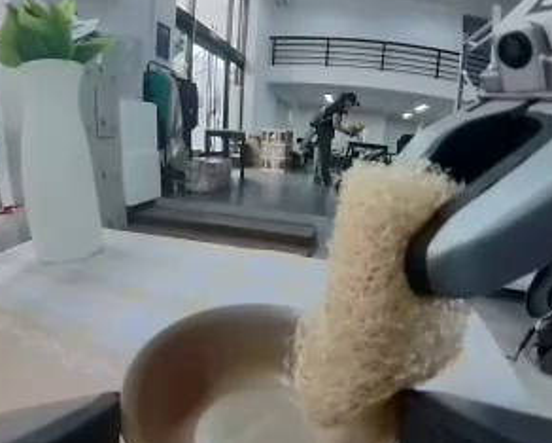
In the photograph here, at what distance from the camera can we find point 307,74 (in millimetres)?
6882

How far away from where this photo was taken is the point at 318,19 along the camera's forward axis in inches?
253.93

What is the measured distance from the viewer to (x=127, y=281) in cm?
26.4

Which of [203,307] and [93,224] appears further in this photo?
[93,224]

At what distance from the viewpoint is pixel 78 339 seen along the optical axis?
174 millimetres

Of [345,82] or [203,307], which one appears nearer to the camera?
[203,307]

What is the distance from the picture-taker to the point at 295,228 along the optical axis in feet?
8.262

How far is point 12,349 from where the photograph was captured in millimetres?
149

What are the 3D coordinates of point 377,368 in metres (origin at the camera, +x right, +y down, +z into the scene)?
(0.038, 0.054, 0.094)

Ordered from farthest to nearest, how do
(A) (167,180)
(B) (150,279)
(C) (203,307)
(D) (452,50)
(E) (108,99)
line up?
(D) (452,50) → (A) (167,180) → (E) (108,99) → (B) (150,279) → (C) (203,307)

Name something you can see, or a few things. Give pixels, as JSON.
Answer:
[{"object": "bowl", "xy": [220, 409]}]

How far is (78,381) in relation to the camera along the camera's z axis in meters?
0.138

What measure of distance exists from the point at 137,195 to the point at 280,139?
428.6 cm

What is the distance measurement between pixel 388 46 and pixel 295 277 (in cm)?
793.5

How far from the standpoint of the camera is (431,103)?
6.540 metres

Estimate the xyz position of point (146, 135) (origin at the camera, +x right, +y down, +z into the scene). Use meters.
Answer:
(-1.323, -0.911, 2.760)

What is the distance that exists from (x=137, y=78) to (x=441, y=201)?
3462 mm

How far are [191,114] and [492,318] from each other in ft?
12.978
